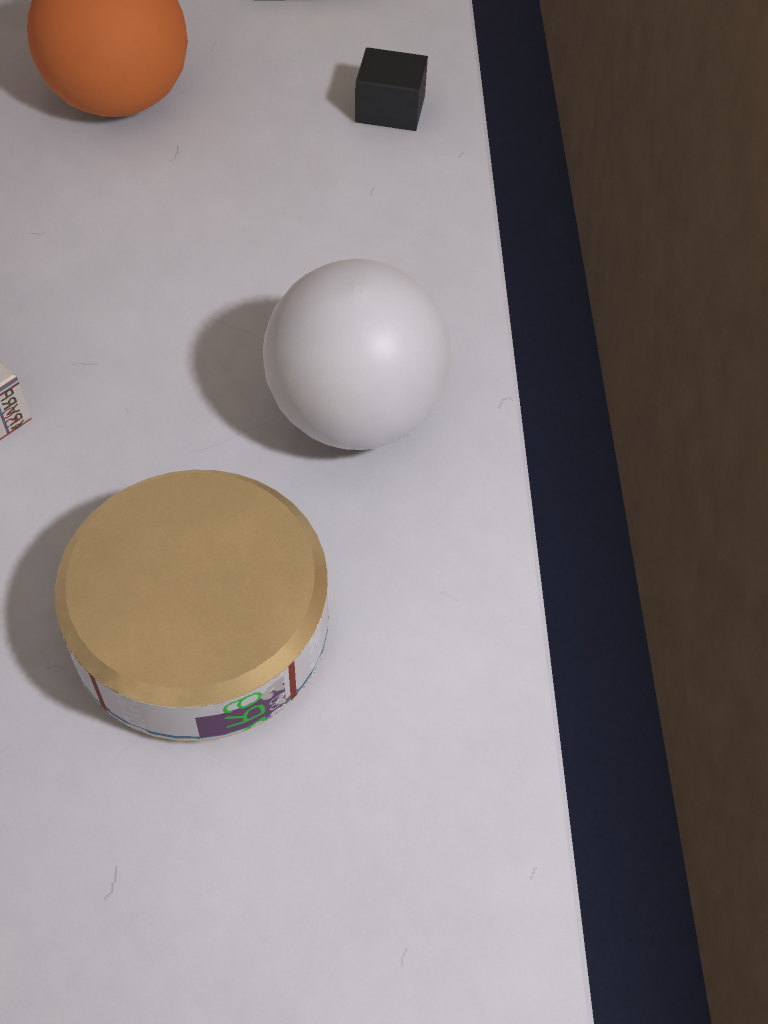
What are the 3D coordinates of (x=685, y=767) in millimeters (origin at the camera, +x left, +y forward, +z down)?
(-296, 1193, 251)

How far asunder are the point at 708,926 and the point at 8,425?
35.89 inches

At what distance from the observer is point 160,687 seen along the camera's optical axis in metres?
0.36

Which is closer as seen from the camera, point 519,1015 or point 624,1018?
point 519,1015

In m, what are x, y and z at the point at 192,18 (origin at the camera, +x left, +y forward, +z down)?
(0.092, 0.583, -0.237)

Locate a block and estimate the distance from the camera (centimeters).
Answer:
[390,89], 52.7 centimeters

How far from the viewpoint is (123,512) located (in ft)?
1.27

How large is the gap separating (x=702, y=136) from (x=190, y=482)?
0.87 meters

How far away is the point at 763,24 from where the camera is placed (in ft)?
3.14

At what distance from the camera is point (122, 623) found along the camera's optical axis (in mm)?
367

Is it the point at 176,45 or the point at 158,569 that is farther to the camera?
the point at 176,45

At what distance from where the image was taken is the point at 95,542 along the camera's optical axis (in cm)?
38.2

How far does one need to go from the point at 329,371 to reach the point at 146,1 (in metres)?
0.21

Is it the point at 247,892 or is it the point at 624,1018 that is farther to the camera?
the point at 624,1018

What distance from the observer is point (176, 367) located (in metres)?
0.47

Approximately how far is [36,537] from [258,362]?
109 mm

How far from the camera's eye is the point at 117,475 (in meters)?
0.44

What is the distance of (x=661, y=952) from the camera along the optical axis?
1153mm
